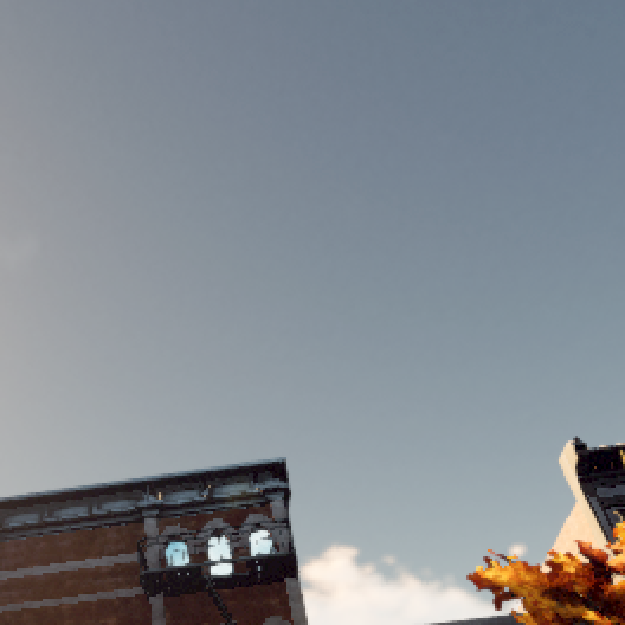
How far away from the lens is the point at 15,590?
52.4ft

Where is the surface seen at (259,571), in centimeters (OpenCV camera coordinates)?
(-117, 560, 1586)

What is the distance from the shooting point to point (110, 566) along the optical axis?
1647cm

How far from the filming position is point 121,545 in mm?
16862

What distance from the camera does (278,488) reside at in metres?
17.7

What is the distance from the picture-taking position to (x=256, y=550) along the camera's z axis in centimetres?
1710

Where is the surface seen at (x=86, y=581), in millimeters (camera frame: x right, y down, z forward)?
(-5157, 6218, 16210)

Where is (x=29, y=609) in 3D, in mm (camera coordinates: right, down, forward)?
(-6349, 6769, 15650)

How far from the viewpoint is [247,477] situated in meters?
18.3

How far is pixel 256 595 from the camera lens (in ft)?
53.1

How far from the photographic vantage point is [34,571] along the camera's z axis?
16306 mm

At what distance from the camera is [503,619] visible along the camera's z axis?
18.3 metres

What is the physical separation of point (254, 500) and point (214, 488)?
103 centimetres
